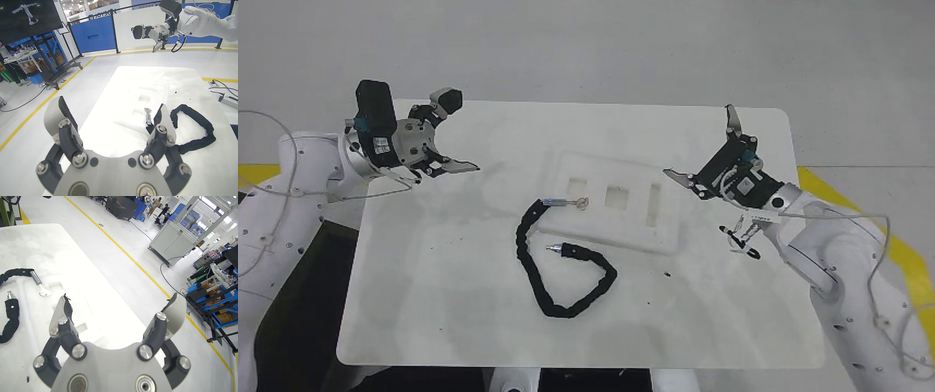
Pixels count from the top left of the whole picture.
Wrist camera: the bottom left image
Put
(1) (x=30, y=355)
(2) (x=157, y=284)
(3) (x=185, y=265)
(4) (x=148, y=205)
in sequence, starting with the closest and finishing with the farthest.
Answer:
(1) (x=30, y=355)
(2) (x=157, y=284)
(3) (x=185, y=265)
(4) (x=148, y=205)

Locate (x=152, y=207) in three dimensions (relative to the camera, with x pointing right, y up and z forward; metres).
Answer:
(2.095, 4.657, 4.542)

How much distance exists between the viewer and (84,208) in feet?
8.298

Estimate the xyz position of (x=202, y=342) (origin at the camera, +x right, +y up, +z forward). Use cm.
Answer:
(163.4, -93.4, 148.9)

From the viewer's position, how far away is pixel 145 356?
0.173 feet

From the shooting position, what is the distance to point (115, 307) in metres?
0.413

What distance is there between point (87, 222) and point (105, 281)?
2.370 metres

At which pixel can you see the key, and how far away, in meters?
[44,292], 0.300 meters

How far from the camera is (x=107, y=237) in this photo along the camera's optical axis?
2.064 metres

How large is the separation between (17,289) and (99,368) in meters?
0.380

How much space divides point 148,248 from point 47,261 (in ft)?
9.849

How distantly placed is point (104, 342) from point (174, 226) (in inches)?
119.73

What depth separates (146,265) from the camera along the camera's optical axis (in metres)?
2.081

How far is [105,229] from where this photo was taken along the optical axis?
2.253 meters

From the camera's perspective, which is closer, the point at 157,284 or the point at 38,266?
the point at 38,266

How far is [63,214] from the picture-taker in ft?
6.274

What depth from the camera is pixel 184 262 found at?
12.340 ft

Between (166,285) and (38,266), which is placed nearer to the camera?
(38,266)
